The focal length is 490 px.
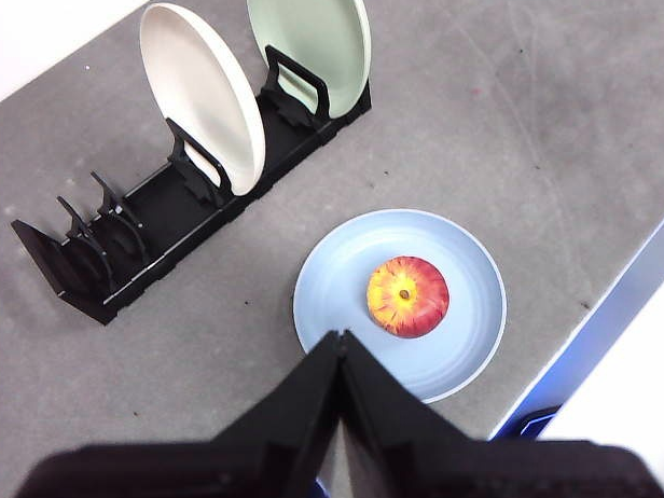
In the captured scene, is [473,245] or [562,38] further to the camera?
[562,38]

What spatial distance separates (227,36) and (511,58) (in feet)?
1.295

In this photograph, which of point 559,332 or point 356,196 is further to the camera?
point 356,196

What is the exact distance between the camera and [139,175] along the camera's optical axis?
2.019 feet

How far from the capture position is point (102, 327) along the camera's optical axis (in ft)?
1.713

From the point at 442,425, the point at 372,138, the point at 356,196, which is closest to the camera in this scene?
the point at 442,425

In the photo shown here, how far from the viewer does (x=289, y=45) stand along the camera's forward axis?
593mm

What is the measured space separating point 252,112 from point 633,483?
0.429m

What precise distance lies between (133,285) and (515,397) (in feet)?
1.283

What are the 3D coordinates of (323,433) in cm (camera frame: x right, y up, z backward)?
(-0.2, -3.6, -9.6)

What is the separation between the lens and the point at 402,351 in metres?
0.460

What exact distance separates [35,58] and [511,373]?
763 mm

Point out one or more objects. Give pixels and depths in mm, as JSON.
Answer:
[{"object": "blue plate", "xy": [331, 300], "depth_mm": 492}, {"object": "plate rack", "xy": [158, 215], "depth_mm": 573}, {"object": "apple", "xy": [406, 295], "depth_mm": 459}]

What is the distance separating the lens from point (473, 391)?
43.7cm

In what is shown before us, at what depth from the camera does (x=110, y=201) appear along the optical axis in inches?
21.66

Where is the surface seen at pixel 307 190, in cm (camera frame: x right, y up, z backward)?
(-2.8, 6.8, -56.6)

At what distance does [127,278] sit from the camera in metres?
0.521

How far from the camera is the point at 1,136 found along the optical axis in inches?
26.91
